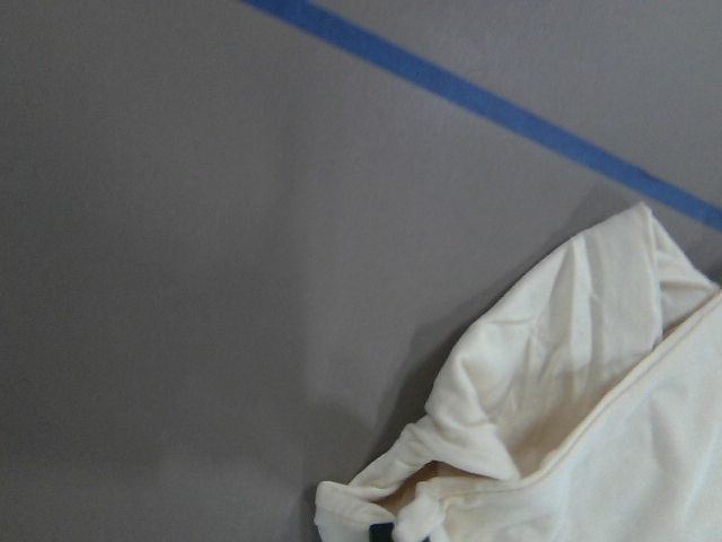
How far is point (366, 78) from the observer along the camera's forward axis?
181mm

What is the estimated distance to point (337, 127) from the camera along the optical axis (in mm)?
178

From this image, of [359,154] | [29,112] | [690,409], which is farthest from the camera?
[690,409]

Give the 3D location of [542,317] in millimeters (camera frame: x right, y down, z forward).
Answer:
(68, 17, 199)

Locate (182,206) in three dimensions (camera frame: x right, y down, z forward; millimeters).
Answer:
(-55, -21, 161)

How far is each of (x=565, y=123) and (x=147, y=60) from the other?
0.155 m

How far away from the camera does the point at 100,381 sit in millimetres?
154

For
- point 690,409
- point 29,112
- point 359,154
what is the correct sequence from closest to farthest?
1. point 29,112
2. point 359,154
3. point 690,409

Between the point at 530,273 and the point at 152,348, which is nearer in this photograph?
the point at 152,348

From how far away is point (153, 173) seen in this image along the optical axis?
15.8 centimetres

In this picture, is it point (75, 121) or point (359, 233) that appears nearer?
point (75, 121)

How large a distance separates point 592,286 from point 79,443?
0.184m

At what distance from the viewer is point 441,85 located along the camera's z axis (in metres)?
0.191

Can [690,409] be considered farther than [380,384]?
Yes

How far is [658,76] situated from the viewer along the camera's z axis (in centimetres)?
22.9

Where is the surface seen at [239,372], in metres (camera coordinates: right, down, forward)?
(-0.039, 0.031, 0.168)

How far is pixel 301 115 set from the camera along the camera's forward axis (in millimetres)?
173

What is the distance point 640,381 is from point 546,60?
129 millimetres

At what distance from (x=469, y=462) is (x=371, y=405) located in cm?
3.8

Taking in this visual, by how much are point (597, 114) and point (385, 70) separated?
95mm

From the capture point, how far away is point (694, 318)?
8.40 inches

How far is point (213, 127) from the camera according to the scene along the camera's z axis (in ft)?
0.537

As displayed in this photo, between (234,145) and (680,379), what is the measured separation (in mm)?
191
